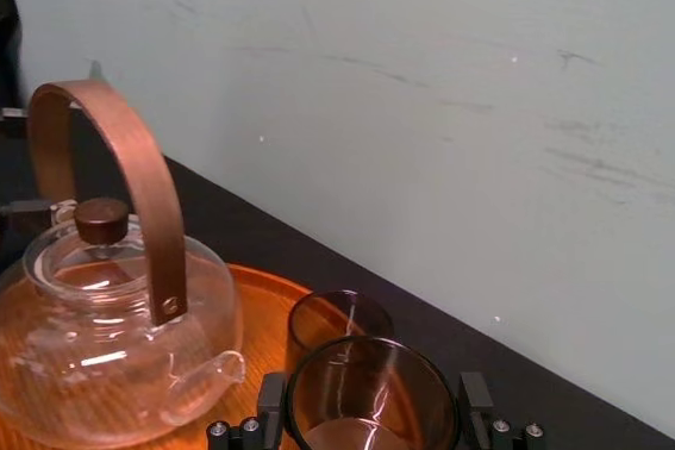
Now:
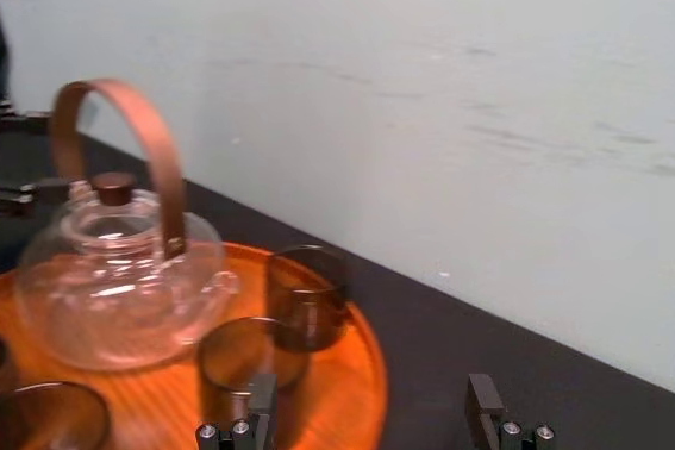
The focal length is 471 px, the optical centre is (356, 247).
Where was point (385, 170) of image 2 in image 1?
[435, 191]
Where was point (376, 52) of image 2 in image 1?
[436, 49]
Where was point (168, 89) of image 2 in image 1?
[186, 76]
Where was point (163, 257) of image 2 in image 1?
[156, 321]
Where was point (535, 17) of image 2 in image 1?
[657, 15]
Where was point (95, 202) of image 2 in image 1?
[77, 238]
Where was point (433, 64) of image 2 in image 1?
[509, 69]
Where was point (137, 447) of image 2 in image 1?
out of view
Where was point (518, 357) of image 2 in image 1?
[591, 439]
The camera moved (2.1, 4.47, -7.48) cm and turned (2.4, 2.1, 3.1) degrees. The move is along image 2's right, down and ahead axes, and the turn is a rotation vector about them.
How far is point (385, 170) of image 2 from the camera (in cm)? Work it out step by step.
Same point in image 1: (435, 191)
Lens distortion: small
Without the rotation = (435, 191) rotated by (-2.4, -2.1, -3.1) degrees = (414, 207)
Parallax in y = 207 - 170 = 37 px
Pixels from centre = 207 - 247 = -40 px
Depth = (focal length × move down - pixels from centre × move ahead) / parallax = (471 × 4.47 - (-40) × (-7.48)) / 37 = (2105.37 - 299.2) / 37 = 1806.17 / 37 = 48.8 cm
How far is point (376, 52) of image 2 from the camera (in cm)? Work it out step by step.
Same point in image 1: (436, 49)
Lens distortion: small
Without the rotation = (436, 49) rotated by (-2.4, -2.1, -3.1) degrees = (407, 69)
Parallax in x = 407 - 376 = 31 px
Pixels from centre = 407 - 356 = 51 px
Depth = (focal length × move right - pixels from centre × move ahead) / parallax = (471 × 2.1 - 51 × (-7.48)) / 31 = (989.1 - (-381.48)) / 31 = 1370.58 / 31 = 44.2 cm
